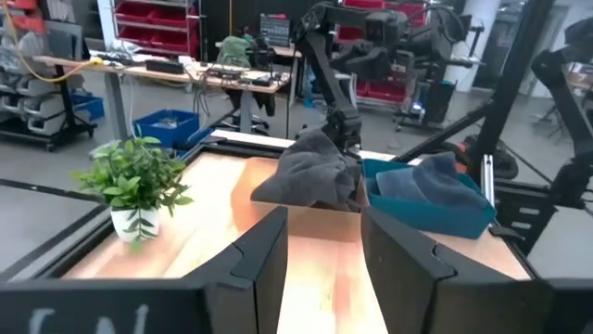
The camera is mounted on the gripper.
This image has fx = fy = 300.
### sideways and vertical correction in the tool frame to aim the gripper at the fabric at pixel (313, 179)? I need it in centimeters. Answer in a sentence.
The sideways and vertical offset from the gripper's axis to the fabric at pixel (313, 179) is 1.3 centimeters right and 13.4 centimeters down.

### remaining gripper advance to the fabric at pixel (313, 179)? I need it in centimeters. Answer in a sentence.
Moving straight along its axis, the tool tip reaches the level of the fabric at pixel (313, 179) after 37.7 centimeters.

